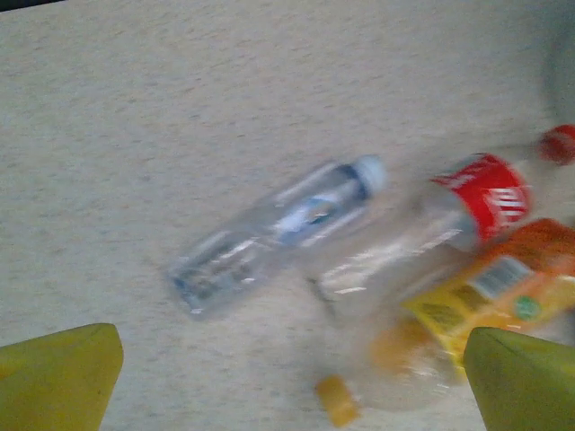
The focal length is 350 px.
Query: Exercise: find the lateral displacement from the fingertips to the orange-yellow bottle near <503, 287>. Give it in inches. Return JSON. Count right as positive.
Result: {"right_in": 5.3}
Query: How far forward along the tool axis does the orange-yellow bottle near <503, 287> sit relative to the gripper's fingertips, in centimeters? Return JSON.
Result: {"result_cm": 11.1}
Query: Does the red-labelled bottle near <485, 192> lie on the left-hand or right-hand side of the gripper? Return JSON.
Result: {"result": "right"}
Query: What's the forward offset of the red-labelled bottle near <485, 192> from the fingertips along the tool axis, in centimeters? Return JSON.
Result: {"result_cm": 15.3}
